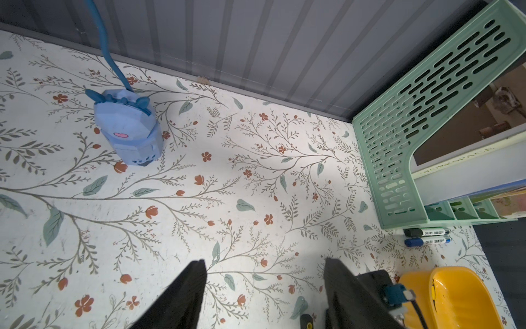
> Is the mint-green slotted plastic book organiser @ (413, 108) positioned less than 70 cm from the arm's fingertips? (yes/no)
yes
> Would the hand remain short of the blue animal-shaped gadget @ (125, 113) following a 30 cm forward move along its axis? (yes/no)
no
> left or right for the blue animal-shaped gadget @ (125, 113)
left
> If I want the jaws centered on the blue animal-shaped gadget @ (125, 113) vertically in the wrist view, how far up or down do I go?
4.6 cm up
